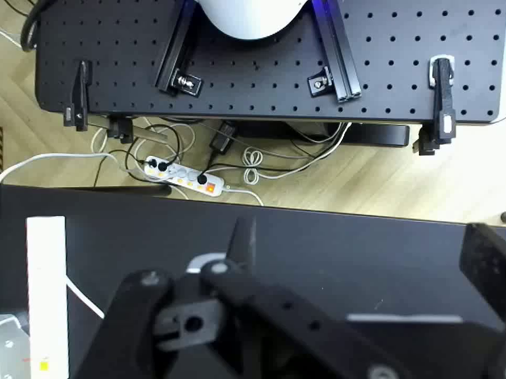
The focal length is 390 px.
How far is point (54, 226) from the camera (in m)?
0.767
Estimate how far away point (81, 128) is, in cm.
60.5
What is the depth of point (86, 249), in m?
0.756
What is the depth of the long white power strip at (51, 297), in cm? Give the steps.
Actual size ~ 7.1 cm
Endpoints: (28, 298), (66, 297)
Size in pixels = sqrt((66 - 28)**2 + (298 - 297)**2) = 38 px
Distance from the camera = focal length * actual size / size in pixels = 390 * 7.1 / 38 = 72.9 cm
